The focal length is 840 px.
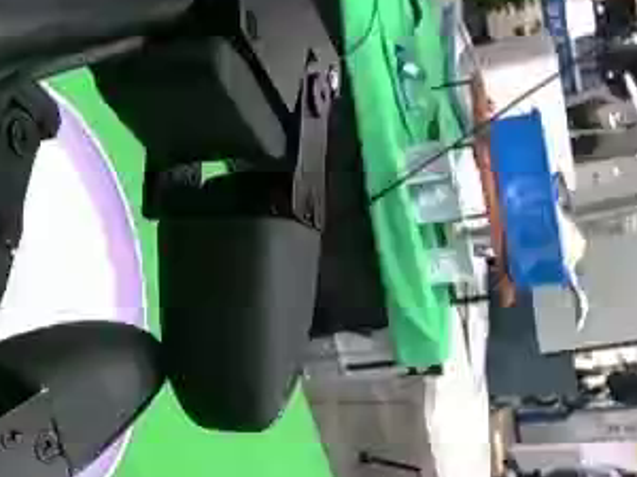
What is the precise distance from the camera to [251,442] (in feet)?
2.144

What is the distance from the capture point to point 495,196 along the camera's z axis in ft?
3.502

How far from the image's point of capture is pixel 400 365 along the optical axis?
3.796 ft

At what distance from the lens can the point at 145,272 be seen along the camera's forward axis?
19.69 inches

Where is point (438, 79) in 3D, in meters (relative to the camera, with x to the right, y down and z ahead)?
(0.187, -0.254, 1.366)

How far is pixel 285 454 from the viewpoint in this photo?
72.4cm

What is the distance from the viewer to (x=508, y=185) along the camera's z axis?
1.062 meters

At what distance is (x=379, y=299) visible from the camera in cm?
110.5

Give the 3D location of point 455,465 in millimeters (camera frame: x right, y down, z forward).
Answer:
(215, 364, 1370)

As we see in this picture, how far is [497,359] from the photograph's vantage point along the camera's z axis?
185.2cm

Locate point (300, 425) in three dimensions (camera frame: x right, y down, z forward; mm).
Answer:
(-18, 173, 777)

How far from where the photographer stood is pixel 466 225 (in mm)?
1106
